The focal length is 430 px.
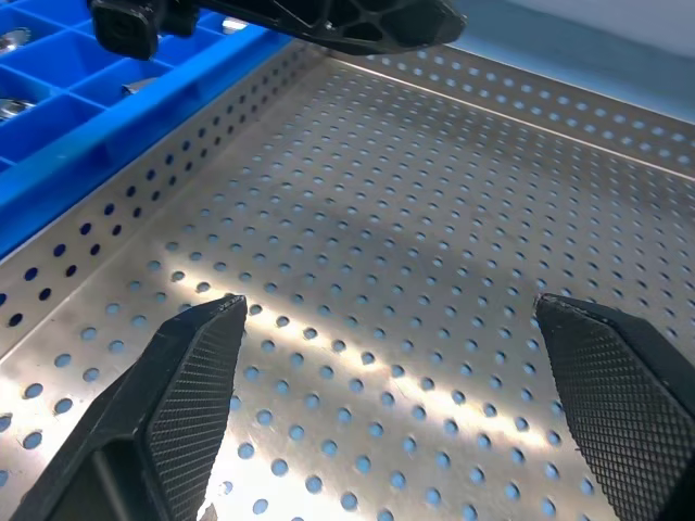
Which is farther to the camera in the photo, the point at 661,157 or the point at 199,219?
the point at 661,157

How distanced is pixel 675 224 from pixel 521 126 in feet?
0.495

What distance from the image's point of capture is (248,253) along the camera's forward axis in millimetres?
255

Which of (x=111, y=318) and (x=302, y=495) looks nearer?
(x=302, y=495)

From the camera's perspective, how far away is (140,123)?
23.1 centimetres

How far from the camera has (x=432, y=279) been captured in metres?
0.266

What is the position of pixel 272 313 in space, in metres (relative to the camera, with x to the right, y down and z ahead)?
(-0.037, 0.028, 0.232)

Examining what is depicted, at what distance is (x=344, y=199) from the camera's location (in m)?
0.299

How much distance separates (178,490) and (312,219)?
0.734 ft

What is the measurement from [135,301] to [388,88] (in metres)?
0.299

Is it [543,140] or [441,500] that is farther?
[543,140]

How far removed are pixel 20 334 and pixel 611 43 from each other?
0.623 metres

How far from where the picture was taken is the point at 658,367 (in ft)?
0.217

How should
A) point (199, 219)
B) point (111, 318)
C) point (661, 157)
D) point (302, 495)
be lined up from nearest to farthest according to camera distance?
point (302, 495), point (111, 318), point (199, 219), point (661, 157)

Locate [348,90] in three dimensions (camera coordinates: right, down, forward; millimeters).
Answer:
(7, -157, 390)

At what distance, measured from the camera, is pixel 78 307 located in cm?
21.6

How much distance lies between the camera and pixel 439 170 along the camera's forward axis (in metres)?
0.337

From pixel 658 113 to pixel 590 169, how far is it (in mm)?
71

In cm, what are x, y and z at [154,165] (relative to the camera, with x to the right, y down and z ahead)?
(-10.9, -5.6, 24.9)

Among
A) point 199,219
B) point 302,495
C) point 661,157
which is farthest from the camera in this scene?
point 661,157

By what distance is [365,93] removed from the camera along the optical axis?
1.285ft

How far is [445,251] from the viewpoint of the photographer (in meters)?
0.282

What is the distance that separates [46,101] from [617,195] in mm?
417
